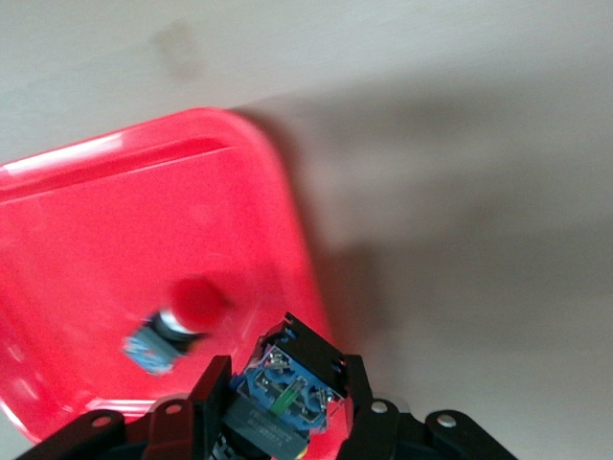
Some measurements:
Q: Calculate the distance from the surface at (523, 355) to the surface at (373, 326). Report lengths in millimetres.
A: I'd say 94 millimetres.
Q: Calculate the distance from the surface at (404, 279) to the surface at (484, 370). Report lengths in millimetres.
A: I'd say 85 millimetres.
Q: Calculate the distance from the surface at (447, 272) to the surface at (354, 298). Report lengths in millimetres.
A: I'd say 59 millimetres.
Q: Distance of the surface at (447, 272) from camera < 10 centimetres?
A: No.
